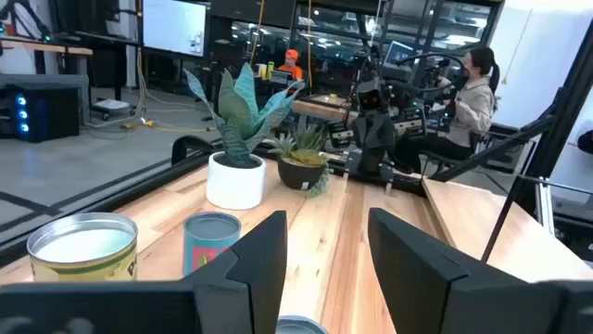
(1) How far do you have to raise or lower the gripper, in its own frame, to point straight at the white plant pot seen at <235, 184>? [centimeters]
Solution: down 13.5 centimeters
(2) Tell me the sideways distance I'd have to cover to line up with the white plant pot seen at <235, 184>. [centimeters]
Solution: left 11.6 centimeters
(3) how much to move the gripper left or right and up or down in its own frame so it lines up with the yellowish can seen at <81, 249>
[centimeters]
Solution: left 16.8 centimeters, down 7.1 centimeters
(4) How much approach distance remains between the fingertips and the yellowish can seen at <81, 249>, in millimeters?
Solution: 85 millimeters
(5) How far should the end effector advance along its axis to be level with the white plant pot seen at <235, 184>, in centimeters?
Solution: 36.0 centimeters
